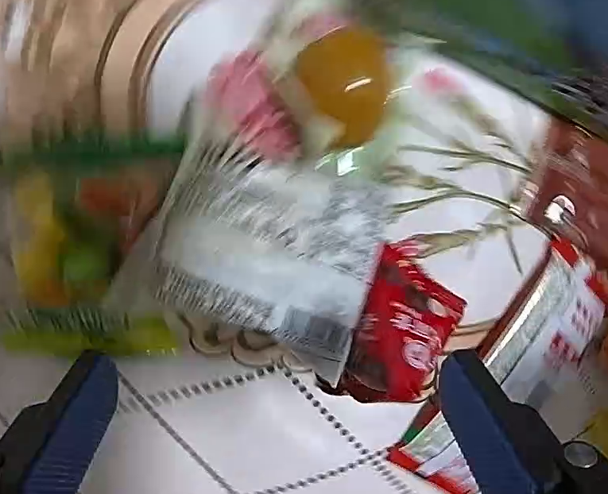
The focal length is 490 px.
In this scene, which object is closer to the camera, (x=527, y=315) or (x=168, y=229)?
(x=168, y=229)

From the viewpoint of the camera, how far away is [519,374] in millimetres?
206

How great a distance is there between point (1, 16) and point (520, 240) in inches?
8.72

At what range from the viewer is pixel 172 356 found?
17.7 centimetres

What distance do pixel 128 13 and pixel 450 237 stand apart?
5.75 inches

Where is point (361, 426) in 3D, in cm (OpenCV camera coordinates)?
(2.4, 7.5, 19.5)

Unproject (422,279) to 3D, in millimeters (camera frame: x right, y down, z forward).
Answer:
(46, 13, 188)

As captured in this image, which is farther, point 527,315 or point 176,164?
point 527,315

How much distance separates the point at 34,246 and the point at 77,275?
1.9cm

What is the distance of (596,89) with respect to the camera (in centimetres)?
16.4

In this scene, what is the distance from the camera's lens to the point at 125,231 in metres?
0.160

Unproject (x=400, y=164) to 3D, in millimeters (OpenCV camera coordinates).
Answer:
(37, -30, 180)

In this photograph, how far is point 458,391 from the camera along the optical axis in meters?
0.101

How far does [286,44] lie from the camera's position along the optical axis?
0.164m

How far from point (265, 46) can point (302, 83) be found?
0.062 ft

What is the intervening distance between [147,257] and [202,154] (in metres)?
0.040

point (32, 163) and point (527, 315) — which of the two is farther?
point (527, 315)

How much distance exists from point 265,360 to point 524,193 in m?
0.128

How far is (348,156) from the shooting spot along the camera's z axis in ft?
0.567

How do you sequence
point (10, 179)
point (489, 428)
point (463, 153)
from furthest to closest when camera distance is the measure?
point (463, 153) > point (10, 179) > point (489, 428)

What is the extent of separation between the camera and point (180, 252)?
162 mm

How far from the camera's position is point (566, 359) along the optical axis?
213 millimetres

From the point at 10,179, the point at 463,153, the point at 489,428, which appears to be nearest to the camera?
the point at 489,428
